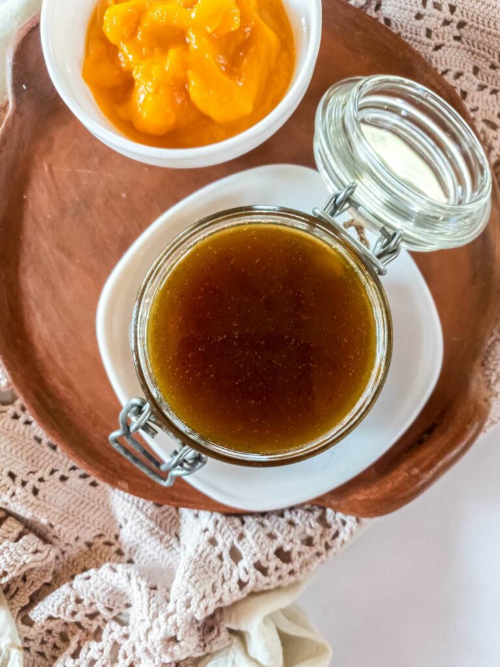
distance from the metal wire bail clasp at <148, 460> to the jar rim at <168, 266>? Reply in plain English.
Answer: Between the metal wire bail clasp at <148, 460> and the jar rim at <168, 266>, the distance is 6.4 centimeters.
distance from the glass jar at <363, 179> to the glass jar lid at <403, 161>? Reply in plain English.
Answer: Between the glass jar at <363, 179> and the glass jar lid at <403, 161>, the distance is 3.7 centimeters.
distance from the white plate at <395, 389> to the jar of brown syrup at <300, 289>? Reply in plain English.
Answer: Between the white plate at <395, 389> and the jar of brown syrup at <300, 289>, the distance is 5.9 centimeters.
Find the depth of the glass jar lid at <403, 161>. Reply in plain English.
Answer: Relative to the camera, the glass jar lid at <403, 161> sits at a depth of 33.3 centimeters.
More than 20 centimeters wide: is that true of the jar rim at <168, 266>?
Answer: no
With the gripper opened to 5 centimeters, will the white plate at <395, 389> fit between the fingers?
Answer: no
